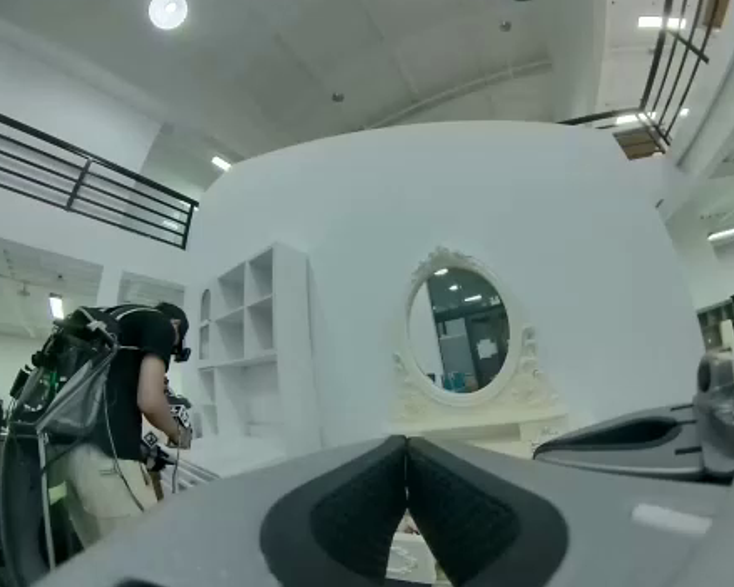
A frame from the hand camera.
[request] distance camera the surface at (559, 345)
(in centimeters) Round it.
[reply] Close to 80cm.
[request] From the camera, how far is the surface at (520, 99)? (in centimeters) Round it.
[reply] About 348cm.
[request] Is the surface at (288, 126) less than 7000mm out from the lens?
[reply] Yes.
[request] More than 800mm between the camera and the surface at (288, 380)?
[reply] Yes.
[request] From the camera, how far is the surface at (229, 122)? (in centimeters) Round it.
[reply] 369cm from the camera.
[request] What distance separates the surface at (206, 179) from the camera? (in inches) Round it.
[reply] Close to 149in.
